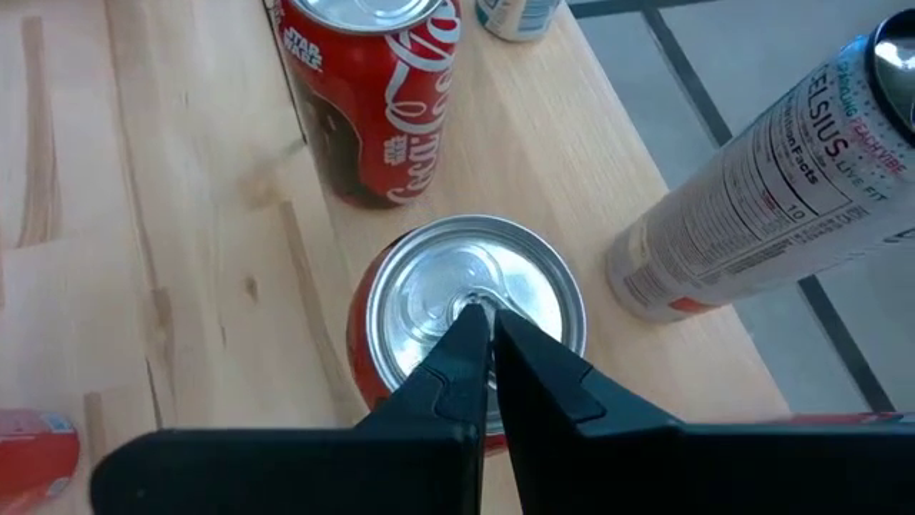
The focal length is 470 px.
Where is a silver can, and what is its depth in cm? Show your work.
Pixel: (798, 200)
Endpoints: (745, 130), (852, 257)
Size in pixels = √((852 − 745)² + (257 − 130)²) = 166 px
True size ≈ 5.0 cm
Depth = focal length × true size ÷ size in pixels = 470 × 5.0 ÷ 166 = 14.2 cm
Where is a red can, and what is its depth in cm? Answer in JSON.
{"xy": [366, 47], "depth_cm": 14.0}
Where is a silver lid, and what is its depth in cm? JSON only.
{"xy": [472, 258], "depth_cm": 12.5}
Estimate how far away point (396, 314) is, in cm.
11.6
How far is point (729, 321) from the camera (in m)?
0.251
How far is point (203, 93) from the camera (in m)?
0.426
